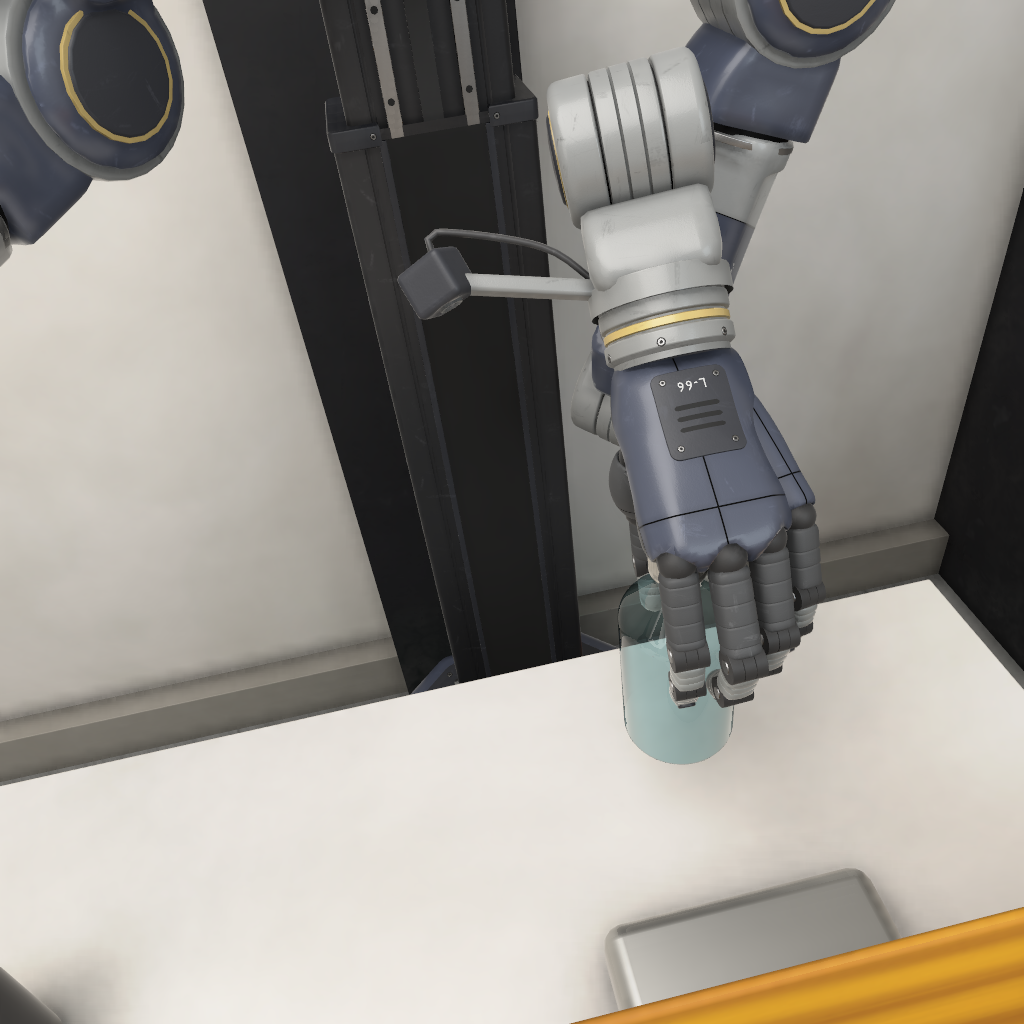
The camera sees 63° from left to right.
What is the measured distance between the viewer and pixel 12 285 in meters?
1.025

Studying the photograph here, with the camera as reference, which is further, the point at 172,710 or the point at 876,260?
the point at 172,710

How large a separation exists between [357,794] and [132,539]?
91.3 cm

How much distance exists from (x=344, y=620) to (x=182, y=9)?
3.046 feet

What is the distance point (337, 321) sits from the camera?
1015 millimetres

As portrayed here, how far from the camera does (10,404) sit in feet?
3.662

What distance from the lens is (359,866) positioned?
0.484 metres

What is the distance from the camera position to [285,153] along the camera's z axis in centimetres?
89.0

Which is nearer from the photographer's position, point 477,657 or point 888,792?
point 888,792

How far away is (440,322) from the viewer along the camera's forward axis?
0.742 meters

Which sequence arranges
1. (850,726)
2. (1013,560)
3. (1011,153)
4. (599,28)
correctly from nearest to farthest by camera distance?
1. (850,726)
2. (599,28)
3. (1011,153)
4. (1013,560)

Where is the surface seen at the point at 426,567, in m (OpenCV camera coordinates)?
(-0.131, 0.085, 1.283)

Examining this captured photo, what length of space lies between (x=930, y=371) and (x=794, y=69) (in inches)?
40.54

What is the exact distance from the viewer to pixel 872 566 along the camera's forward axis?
156.9 cm

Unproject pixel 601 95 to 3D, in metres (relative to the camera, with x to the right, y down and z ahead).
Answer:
(0.038, -0.178, 0.358)

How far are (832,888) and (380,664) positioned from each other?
1.138 metres

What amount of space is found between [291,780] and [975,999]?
1.263 ft

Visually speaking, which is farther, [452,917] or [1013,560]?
[1013,560]

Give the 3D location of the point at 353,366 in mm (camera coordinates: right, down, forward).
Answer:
(-200, -183, 1056)

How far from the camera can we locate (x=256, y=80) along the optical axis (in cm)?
84.4

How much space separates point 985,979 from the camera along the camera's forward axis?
11.67 inches

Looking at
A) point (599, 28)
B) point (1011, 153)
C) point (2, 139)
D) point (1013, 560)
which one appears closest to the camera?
point (2, 139)

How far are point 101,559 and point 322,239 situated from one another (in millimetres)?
663
